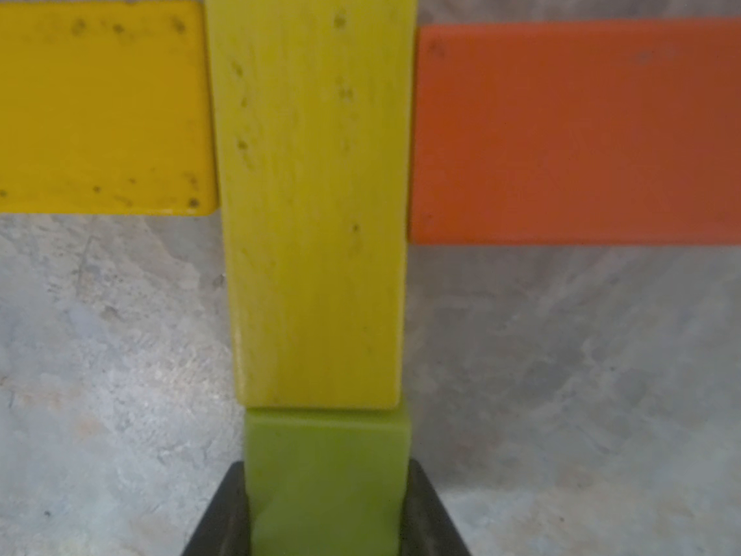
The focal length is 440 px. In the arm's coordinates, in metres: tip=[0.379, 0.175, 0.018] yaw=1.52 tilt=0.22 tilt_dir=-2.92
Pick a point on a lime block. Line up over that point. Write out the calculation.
Lime block: at (326, 497)
Going straight down, the gripper lands at: (324, 479)
Gap right in the image ≈ 0.001 m
Gap up in the image ≈ 0.010 m, ignoring height (the point only appears below the landing spot because of the viewpoint)
Image right, in the arm's axes = (cos(yaw), sin(yaw)) = (cos(1.52), sin(1.52)) = (0.051, 0.999)
Image up, in the arm's axes = (-sin(yaw), cos(yaw)) = (-0.999, 0.051)
Move = gap right * image right + gap up * image up = 0.001 * (0.051, 0.999) + 0.010 * (-0.999, 0.051) = (-0.010, 0.002) m
New position = tip + move = (0.379, 0.175) + (-0.010, 0.002) = (0.369, 0.177) m
Length of the move = sqrt((-0.010)^2 + 0.002^2) = 0.010 m
Already lined up (within 0.02 m)? 0.010 < 0.02, so yes
